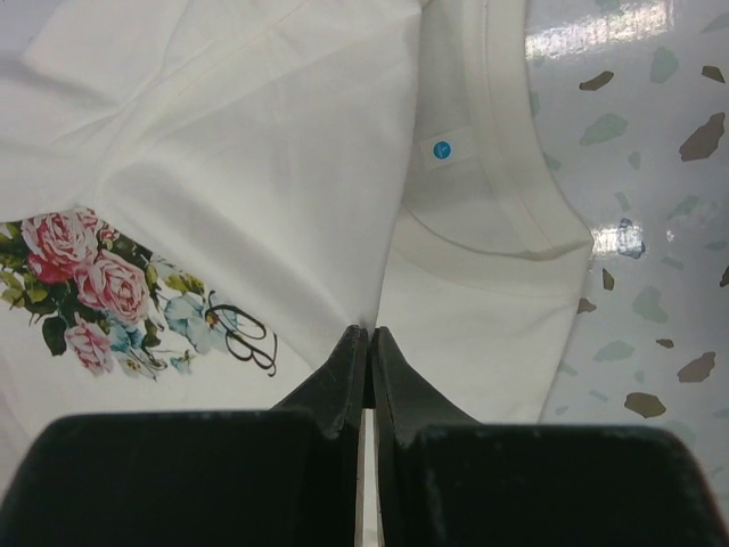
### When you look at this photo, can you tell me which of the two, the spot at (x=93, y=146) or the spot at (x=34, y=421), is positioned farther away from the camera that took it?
the spot at (x=34, y=421)

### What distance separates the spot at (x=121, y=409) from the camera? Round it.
around 39 cm

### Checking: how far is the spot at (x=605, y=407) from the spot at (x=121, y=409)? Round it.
around 38 cm

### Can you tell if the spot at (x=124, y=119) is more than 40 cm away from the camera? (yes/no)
no

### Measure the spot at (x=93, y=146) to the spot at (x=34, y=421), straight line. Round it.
around 32 cm

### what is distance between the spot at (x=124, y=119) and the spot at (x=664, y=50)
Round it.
around 29 cm

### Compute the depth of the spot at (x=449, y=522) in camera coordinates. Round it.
around 3 cm

